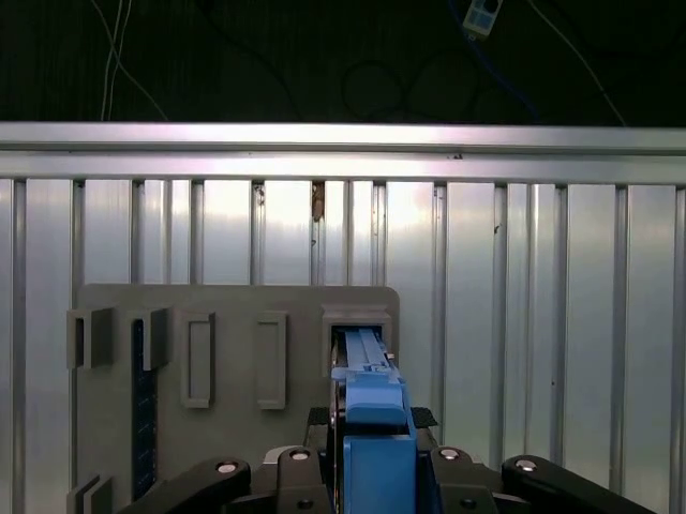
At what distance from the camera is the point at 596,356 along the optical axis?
281mm

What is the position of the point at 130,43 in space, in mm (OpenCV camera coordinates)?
(-558, -581, 1118)

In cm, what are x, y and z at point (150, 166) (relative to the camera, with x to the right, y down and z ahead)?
(-12.6, -6.3, 28.1)

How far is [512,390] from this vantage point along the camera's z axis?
281 mm

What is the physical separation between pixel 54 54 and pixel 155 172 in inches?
46.13

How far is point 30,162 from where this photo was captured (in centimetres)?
28.1

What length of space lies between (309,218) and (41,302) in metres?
0.188

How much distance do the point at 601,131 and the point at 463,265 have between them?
12.6 centimetres

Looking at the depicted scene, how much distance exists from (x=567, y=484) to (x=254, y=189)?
9.38 inches

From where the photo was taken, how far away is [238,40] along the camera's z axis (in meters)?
1.108

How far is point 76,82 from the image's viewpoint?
44.22 inches

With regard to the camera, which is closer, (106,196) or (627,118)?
(106,196)

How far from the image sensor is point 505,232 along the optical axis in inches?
11.12

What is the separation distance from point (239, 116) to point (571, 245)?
1002 millimetres

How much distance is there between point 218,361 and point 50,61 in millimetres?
1254

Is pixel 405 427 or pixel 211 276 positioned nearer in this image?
pixel 405 427

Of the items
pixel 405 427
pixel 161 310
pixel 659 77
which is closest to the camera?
pixel 405 427

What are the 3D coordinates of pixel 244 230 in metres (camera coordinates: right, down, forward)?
(-0.063, -0.021, 0.281)

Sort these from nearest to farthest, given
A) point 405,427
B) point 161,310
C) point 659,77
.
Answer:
point 405,427 < point 161,310 < point 659,77

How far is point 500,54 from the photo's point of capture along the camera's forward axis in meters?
1.096

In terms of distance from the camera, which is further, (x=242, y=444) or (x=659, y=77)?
(x=659, y=77)

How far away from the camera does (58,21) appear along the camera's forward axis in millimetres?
1124

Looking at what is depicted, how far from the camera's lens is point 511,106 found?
1099 mm
